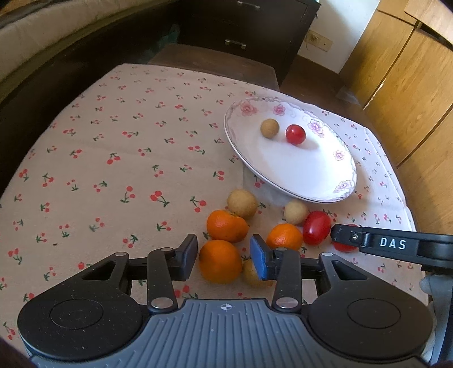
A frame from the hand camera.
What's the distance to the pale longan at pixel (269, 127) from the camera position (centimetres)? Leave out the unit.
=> 26.5
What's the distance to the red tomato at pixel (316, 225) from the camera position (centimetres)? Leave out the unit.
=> 19.5
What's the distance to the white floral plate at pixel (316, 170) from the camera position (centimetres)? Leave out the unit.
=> 26.5
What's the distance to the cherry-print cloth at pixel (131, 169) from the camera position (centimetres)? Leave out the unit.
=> 19.8
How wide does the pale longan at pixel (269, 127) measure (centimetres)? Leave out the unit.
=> 2.5
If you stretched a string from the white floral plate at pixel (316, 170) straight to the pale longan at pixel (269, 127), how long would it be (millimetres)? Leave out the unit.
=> 85
